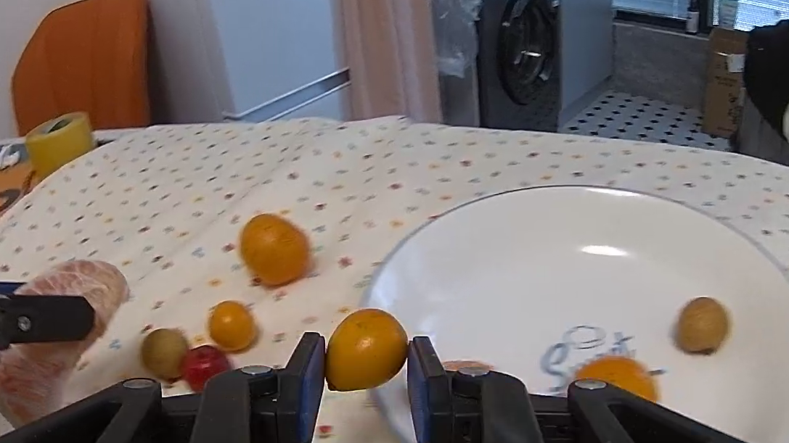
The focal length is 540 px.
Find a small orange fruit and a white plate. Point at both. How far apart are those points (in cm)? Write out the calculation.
Small orange fruit: at (231, 326), depth ≈ 26.7 cm
White plate: at (533, 283), depth ≈ 27.5 cm
Offset in the image plane ≈ 15.9 cm
Depth offset = 27.5 − 26.7 = 0.8 cm
Total distance = √(offset in the image plane² + depth offset²) = √(15.9² + 0.8²) = 15.9 cm
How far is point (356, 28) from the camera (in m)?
1.21
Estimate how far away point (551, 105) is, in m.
2.04
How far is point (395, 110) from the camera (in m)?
1.30
